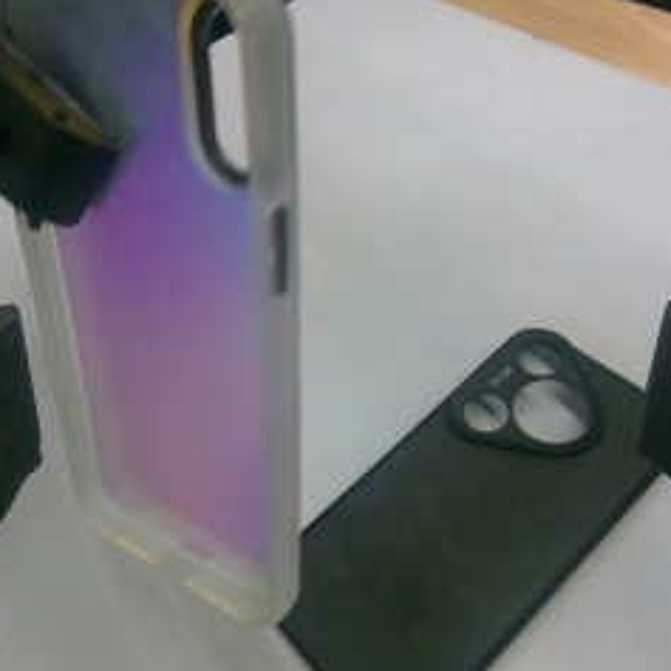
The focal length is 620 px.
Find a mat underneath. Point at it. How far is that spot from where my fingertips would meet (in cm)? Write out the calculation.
Where the fingertips would meet: pixel (342, 372), depth ≈ 11.2 cm
Mat underneath: pixel (460, 519), depth ≈ 22.6 cm
Ahead = object depth − fingertip depth = 22.6 − 11.2 = 11.4 cm
Right of the fingertips ≈ 5.2 cm
Down from the fingertips ≈ 6.1 cm
Total distance = √(ahead² + right² + down²) = √(11.4² + 5.2² + 6.1²) = 13.9 cm
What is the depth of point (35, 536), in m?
0.268
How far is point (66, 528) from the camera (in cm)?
26.8
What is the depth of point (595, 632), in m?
0.204
